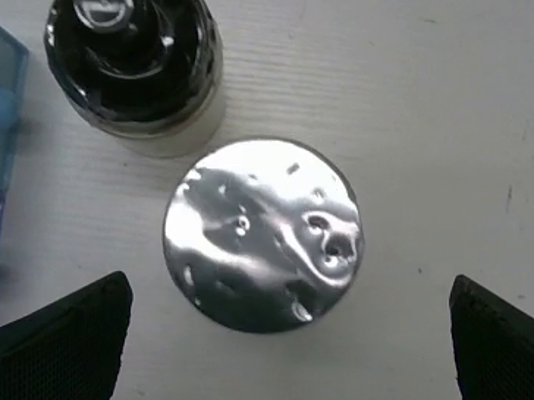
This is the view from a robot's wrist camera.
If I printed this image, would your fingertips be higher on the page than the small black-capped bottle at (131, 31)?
no
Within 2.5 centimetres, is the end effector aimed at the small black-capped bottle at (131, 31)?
no
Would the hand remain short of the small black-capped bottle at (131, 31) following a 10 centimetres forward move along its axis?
no
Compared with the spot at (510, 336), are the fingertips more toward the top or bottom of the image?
top
